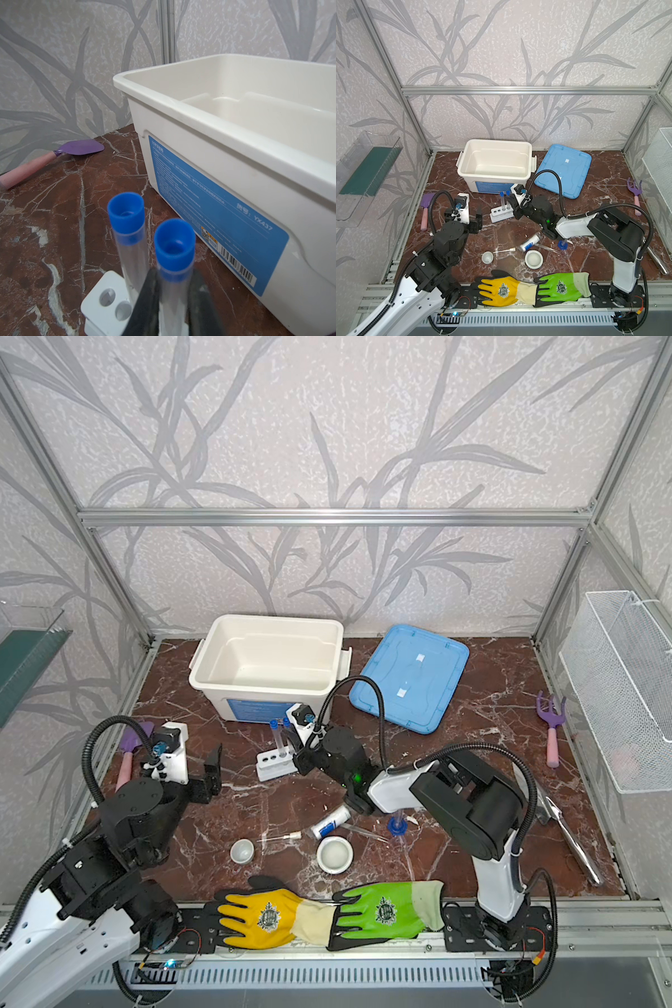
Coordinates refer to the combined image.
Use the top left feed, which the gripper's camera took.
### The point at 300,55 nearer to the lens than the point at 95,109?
yes

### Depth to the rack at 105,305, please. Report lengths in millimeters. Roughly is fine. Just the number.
161

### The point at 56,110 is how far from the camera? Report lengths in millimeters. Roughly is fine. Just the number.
496

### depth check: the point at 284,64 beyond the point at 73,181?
no

